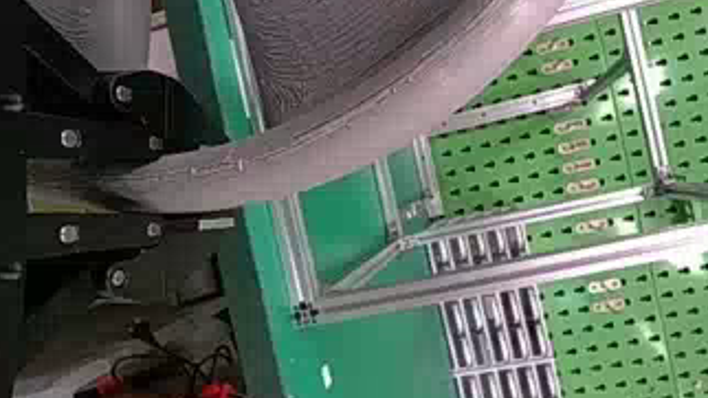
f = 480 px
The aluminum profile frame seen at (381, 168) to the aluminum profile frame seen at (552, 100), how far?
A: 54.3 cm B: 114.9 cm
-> A
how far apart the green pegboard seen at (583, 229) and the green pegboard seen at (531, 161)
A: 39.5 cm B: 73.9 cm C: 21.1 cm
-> C
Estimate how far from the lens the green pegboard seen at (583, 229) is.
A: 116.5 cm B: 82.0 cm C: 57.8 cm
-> A
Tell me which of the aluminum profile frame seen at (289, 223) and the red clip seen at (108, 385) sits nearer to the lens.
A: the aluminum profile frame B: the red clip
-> A
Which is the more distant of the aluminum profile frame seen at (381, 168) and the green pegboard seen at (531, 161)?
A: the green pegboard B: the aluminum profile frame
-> A
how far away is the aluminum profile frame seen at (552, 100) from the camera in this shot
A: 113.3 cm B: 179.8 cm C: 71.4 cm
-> A
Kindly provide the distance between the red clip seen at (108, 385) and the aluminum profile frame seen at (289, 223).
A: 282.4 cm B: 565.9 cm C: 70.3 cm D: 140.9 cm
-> C
